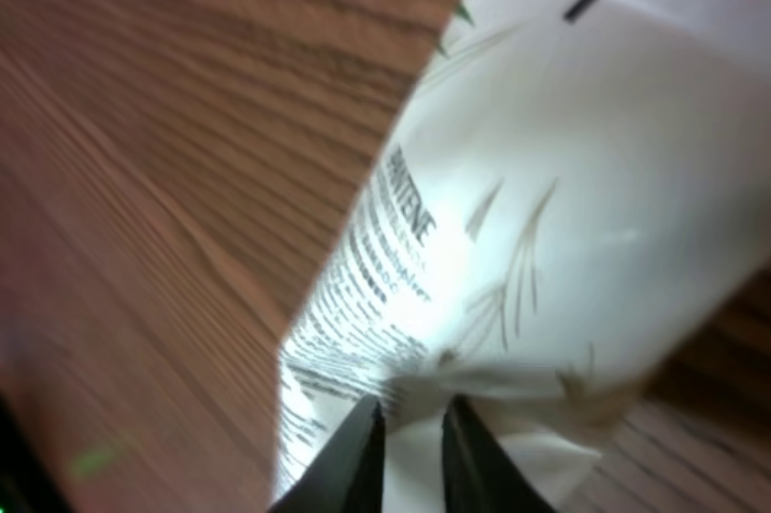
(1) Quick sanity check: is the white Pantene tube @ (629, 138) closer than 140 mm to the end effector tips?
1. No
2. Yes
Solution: 2.
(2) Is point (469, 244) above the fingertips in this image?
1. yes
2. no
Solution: 1.
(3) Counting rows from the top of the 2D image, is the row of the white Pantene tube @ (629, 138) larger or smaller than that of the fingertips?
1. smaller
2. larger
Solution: 1.
